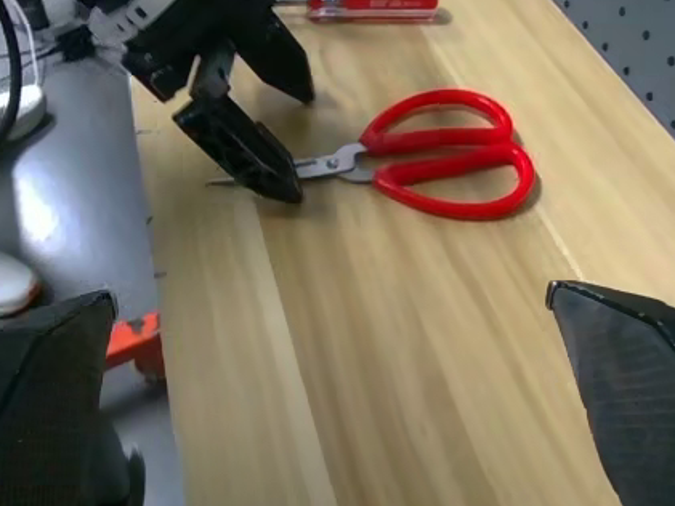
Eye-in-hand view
When the surface at 327,377 and the surface at 273,152 are compared by distance to the camera, the closer is the surface at 327,377.
Looking through the camera, the surface at 165,271 is about 11.7 inches away.
The segment joining the surface at 510,277 and the surface at 273,152 has a length of 5.0 inches.
Weighing the surface at 191,168 against the surface at 140,12 for camera distance, the nearer is the surface at 140,12.
Judging by eye, the surface at 510,277 is 11.9 inches from the camera.
The distance between the lens and the surface at 512,149 is 13.4 inches.
The distance of the surface at 512,149 from the surface at 327,377 is about 6.3 inches.
